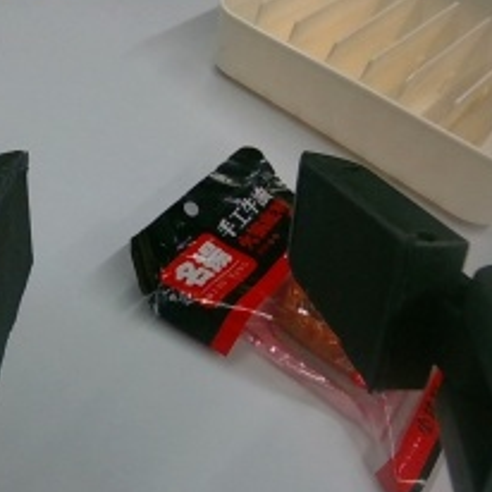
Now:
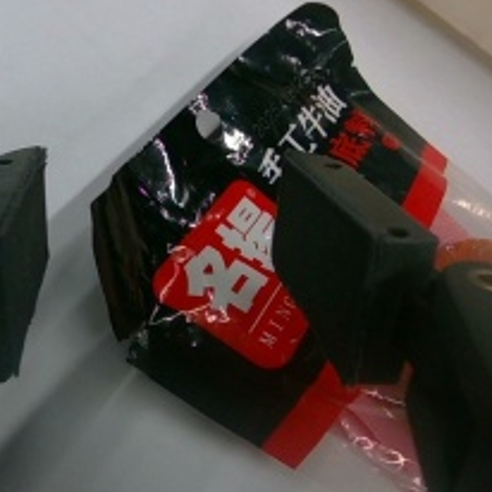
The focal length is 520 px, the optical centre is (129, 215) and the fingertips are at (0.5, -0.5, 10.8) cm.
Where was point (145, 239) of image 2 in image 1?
[156, 256]
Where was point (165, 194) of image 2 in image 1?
[167, 239]
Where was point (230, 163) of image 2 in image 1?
[200, 226]
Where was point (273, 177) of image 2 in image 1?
[225, 232]
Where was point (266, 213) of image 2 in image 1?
[219, 248]
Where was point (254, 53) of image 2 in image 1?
[218, 172]
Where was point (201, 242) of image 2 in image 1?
[184, 259]
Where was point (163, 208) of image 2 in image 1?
[166, 246]
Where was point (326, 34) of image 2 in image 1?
[256, 162]
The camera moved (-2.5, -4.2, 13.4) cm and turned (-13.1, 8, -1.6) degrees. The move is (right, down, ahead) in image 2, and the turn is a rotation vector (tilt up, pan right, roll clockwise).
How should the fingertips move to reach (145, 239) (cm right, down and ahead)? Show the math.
In image 1: (156, 256)
Lens distortion: small
With the camera's turn undone = (156, 256) rotated by (13.1, -8, 1.6) degrees = (83, 136)
Disparity in y = 136 - 239 = -103 px
Pixels from centre = 136 - 215 = -79 px
Depth = (focal length × move down - pixels from centre × move ahead) / disparity = (520 × (-4.2) - (-79) × 13.4) / (-103) = (-2184 - (-1058.6)) / (-103) = -1125.4 / (-103) = 10.9 cm
Right of the camera = (x - centre x) × depth / focal length = (145 - 129) × 10.9 / 520 = 0.3 cm
Down from the camera = (y - centre y) × depth / focal length = (239 - 215) × 10.9 / 520 = 0.5 cm
From the fingertips = (right, down, depth) - fingertips = (0.3, 0.5, 10.9) - (0.5, -0.5, 10.8) = (-0.2, 1.0, 0.1) cm
Would closing now pinch that exact spot? yes
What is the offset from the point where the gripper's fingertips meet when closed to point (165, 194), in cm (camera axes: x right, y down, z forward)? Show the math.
In image 1: (167, 239)
Lens distortion: small
With the camera's turn undone = (167, 239) rotated by (13.1, -8, 1.6) degrees = (95, 119)
Disparity in y = 119 - 194 = -75 px
Pixels from centre = 119 - 215 = -96 px
Depth = (focal length × move down - pixels from centre × move ahead) / disparity = (520 × (-4.2) - (-96) × 13.4) / (-75) = (-2184 - (-1286.4)) / (-75) = -897.6 / (-75) = 12.0 cm
Right of the camera = (x - centre x) × depth / focal length = (165 - 129) × 12.0 / 520 = 0.8 cm
Down from the camera = (y - centre y) × depth / focal length = (194 - 215) × 12.0 / 520 = -0.5 cm
From the fingertips = (right, down, depth) - fingertips = (0.8, -0.5, 12.0) - (0.5, -0.5, 10.8) = (0.3, 0.0, 1.2) cm
Would closing now pinch that exact spot? maybe
